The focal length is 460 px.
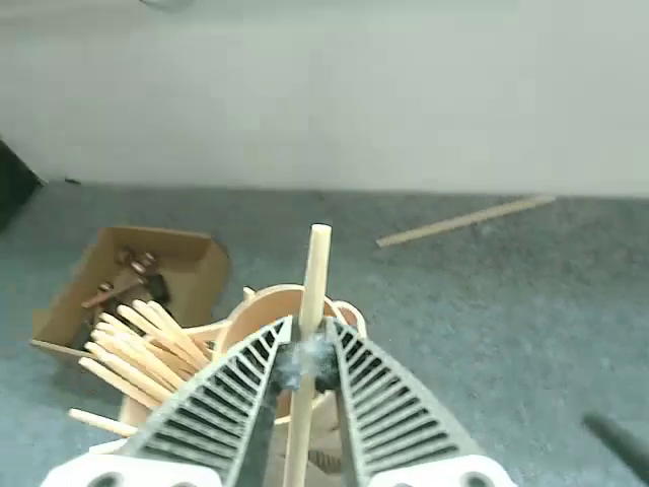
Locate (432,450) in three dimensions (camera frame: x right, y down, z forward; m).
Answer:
(0.017, 0.037, 0.081)

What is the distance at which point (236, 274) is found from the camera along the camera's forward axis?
0.51 metres

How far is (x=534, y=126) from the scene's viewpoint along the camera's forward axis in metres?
0.42

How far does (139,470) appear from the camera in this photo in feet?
0.24

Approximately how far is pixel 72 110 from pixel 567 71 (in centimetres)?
53.9

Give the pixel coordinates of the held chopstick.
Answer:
(315, 275)

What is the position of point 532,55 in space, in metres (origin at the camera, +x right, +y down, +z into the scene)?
(0.156, -0.149, 0.363)

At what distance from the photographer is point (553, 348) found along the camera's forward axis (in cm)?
38.2

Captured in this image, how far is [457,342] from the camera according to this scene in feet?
1.33

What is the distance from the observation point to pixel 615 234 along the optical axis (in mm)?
430

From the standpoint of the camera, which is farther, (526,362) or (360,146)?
(360,146)

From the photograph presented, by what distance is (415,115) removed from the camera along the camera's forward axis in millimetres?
439

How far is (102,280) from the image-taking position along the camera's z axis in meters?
0.53

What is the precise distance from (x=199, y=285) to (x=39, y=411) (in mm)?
207

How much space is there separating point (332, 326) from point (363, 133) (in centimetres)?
37.7

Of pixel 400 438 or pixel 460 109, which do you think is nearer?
pixel 400 438

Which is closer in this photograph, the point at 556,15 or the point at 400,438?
the point at 400,438

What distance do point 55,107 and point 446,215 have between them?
48.5 cm
